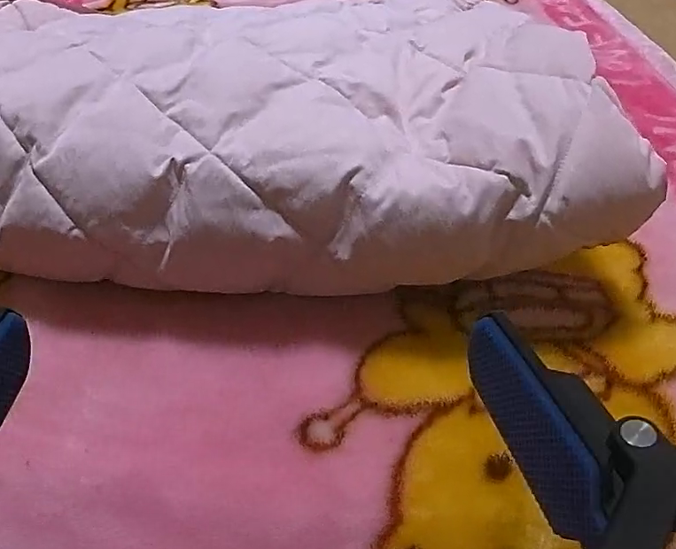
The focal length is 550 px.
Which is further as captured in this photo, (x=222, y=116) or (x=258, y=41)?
(x=258, y=41)

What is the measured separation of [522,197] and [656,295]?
4.85 inches

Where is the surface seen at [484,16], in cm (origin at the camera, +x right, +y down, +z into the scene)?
(11.1, -17.7, 34.7)

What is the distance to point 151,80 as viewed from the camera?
10.59 inches

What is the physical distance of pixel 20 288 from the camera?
0.296 meters

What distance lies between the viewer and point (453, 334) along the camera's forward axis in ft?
0.905

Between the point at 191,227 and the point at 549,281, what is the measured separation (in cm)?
19.8

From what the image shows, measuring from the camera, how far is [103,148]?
0.242m

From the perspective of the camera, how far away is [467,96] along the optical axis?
0.266 m

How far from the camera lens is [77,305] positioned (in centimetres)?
28.8

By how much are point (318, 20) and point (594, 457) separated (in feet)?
1.060

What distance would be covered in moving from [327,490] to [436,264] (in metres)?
0.112

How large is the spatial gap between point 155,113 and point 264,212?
79 mm

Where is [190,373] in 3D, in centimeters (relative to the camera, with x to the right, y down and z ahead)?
(-7.2, 5.1, 26.4)

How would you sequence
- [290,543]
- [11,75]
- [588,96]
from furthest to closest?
[11,75] > [588,96] > [290,543]

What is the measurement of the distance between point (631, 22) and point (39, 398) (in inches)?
29.75

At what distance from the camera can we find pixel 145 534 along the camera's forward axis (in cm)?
21.0

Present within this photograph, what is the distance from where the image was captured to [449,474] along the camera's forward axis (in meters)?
0.228

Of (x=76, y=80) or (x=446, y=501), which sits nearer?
(x=446, y=501)

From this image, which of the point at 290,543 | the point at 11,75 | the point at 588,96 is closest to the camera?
the point at 290,543

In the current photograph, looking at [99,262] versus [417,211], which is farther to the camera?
[99,262]

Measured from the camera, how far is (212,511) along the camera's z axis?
0.716 ft

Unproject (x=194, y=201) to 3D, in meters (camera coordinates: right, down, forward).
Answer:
(-0.065, -0.033, 0.241)
